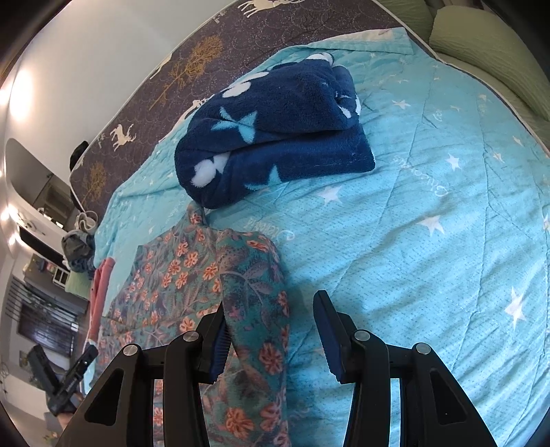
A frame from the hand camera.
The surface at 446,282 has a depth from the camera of 101 mm.
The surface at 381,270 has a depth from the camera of 122 mm.
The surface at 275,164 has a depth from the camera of 175 mm.
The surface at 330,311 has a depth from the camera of 93 mm.
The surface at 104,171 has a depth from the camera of 883 mm.
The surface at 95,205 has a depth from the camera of 971 mm.
